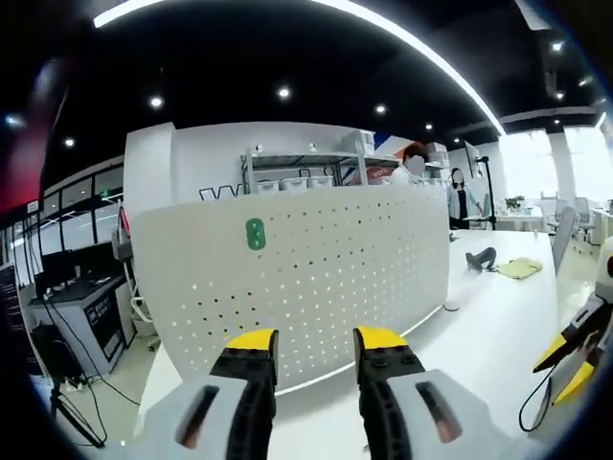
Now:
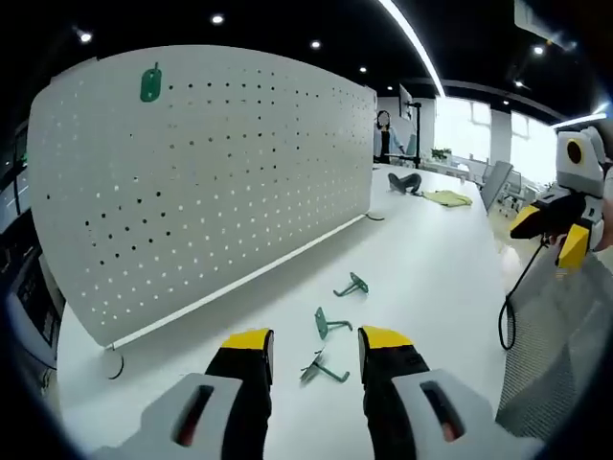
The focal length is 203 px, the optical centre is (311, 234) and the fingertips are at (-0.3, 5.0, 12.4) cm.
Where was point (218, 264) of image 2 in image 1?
[301, 359]
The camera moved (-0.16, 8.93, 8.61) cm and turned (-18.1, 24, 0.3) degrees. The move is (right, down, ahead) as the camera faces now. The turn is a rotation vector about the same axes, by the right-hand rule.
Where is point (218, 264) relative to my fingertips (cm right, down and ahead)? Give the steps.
In image 1: (301, 359)
Lens distortion: too large to triangulate
Depth ~ 27.9 cm
Right of the camera ~ -13.9 cm
Down from the camera ~ 4.6 cm
From the fingertips = (right, down, depth) - fingertips = (-13.9, 4.6, 27.9) - (-0.3, 5.0, 12.4) = (-13.6, -0.4, 15.5) cm
Between the fingers? no
